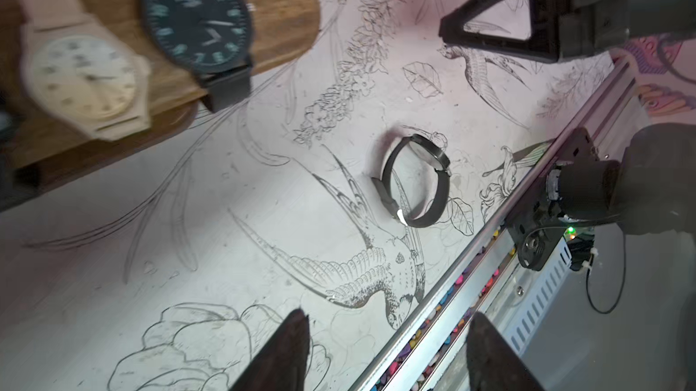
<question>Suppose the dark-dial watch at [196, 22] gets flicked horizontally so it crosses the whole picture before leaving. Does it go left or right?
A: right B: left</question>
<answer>A</answer>
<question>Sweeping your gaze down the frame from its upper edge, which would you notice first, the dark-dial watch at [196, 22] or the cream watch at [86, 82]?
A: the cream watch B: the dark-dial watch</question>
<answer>B</answer>
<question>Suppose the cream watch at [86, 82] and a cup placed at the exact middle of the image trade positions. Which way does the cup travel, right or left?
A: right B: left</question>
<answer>B</answer>
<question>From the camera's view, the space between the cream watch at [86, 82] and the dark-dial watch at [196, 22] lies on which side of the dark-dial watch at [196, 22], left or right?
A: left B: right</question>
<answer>A</answer>
